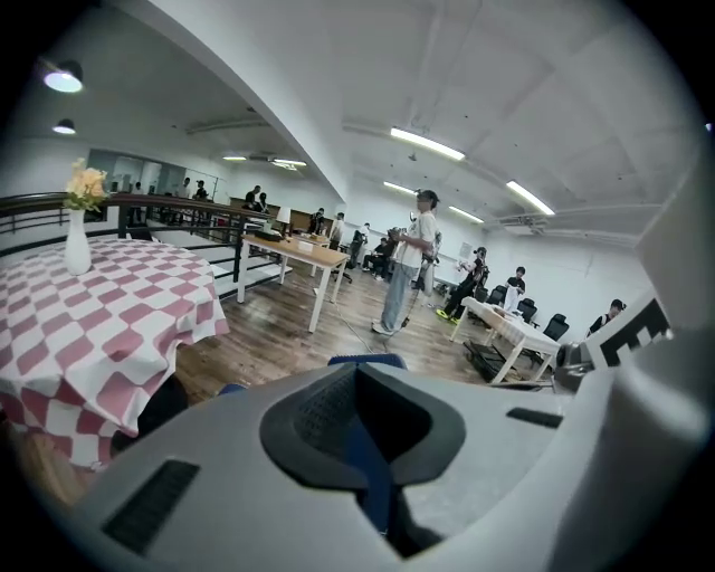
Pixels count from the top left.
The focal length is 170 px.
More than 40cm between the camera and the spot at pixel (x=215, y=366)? Yep.
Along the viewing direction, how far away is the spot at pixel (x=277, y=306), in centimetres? Looks like 187.9cm.
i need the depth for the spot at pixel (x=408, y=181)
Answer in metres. It's about 4.949m away.
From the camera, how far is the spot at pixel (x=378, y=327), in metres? I'd estimate 2.097m.
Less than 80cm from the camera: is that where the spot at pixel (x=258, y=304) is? Nope.
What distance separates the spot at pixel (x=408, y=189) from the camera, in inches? Roughly 192.3in from the viewpoint.
